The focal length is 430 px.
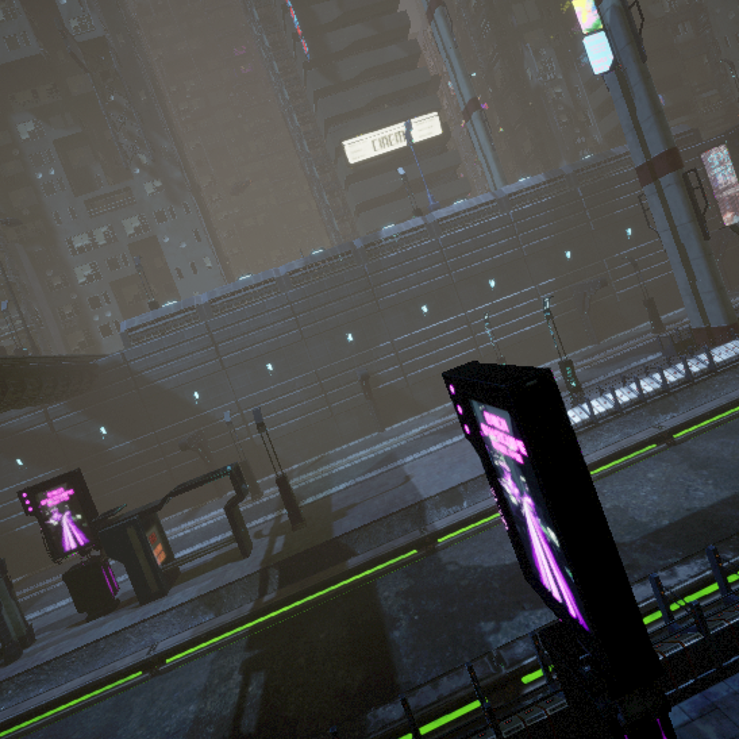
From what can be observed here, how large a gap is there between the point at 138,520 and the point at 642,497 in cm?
1870

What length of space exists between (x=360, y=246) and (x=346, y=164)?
49.8 feet

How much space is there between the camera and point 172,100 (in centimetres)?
6601

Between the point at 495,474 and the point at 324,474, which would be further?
the point at 324,474

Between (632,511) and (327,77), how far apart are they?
45659mm

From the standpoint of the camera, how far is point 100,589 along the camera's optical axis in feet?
60.5

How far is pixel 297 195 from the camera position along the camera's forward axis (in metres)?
68.8

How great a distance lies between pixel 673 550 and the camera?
11537 millimetres

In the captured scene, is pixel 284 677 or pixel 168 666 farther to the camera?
pixel 168 666

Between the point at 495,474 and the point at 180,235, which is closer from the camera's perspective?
the point at 495,474

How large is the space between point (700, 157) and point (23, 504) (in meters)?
48.9

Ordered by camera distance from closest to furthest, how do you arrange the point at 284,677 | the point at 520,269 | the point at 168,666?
the point at 284,677
the point at 168,666
the point at 520,269

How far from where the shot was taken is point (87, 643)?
16608mm

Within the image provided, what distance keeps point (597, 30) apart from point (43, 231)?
49.7 meters

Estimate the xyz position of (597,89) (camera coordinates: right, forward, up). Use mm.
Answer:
(24203, 44146, 29715)

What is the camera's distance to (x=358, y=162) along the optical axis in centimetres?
4207

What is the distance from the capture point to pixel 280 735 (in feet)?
35.1

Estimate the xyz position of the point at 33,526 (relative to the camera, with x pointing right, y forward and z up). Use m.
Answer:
(-22.74, 29.96, -10.50)

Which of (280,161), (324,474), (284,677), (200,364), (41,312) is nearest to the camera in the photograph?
(284,677)

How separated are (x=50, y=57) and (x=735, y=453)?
195ft

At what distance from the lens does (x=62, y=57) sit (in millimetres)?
41645

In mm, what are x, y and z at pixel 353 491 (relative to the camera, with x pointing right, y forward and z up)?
(-797, 21797, -5961)

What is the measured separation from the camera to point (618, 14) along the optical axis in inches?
775
